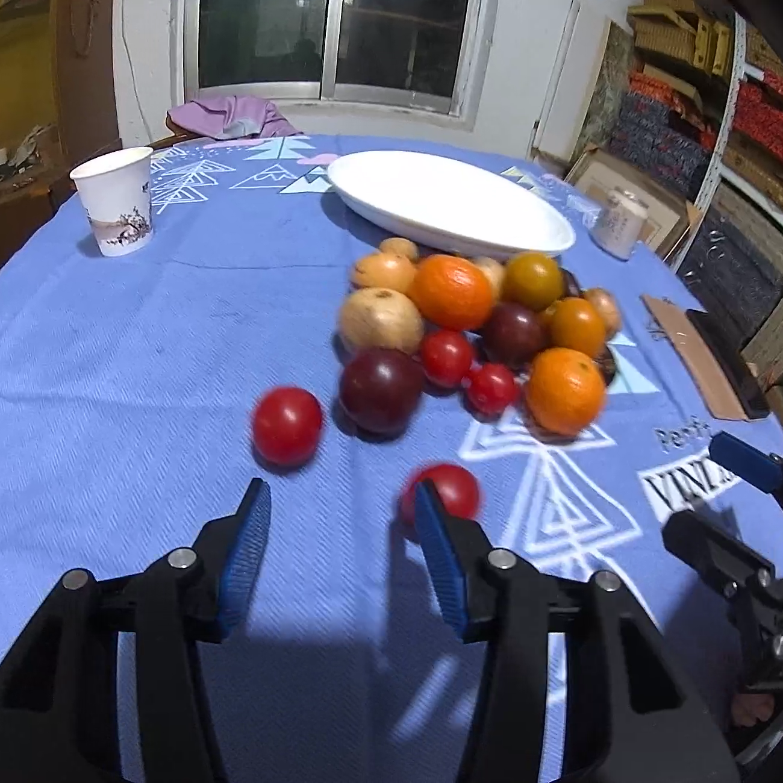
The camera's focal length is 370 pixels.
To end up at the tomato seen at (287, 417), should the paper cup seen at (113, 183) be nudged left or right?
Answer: Right.
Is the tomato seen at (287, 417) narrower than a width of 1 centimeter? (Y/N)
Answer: N.
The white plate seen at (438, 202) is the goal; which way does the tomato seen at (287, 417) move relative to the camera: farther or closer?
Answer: Farther.
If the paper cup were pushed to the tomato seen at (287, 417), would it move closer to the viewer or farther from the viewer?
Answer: Closer.
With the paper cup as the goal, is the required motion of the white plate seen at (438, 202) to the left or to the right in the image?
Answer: Left.
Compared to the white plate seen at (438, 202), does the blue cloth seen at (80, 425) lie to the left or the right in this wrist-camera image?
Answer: Left.
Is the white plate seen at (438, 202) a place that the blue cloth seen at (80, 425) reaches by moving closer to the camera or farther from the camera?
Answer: Farther.
